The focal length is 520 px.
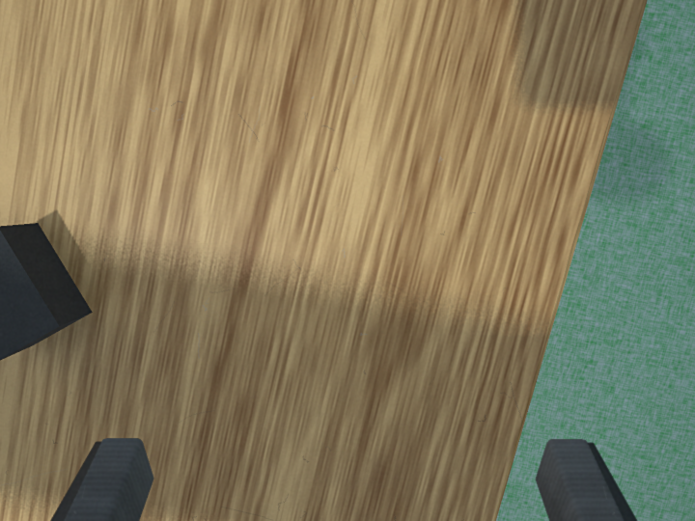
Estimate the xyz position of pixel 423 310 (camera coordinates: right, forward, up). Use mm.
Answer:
(26, 178, -17)

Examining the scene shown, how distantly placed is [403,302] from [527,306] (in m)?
0.042

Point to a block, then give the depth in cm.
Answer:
[33, 289], 16.2 cm

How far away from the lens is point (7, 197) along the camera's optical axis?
0.585 ft

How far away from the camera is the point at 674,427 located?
3.477ft

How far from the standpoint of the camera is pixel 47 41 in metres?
0.172

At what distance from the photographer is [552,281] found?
175mm

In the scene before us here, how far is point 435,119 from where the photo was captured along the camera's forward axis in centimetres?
17.0

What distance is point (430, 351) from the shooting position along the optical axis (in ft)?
0.590

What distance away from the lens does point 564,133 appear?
0.555 ft

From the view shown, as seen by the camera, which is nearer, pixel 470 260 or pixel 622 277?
pixel 470 260

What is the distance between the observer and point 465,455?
18.4 centimetres

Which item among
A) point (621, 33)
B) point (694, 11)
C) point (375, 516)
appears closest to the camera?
point (621, 33)

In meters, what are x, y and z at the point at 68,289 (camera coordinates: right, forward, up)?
(-0.094, 0.176, -0.010)

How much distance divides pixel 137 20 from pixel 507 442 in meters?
0.188

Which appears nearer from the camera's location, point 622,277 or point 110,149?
point 110,149

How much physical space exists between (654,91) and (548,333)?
1.009m

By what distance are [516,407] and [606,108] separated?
4.07 inches
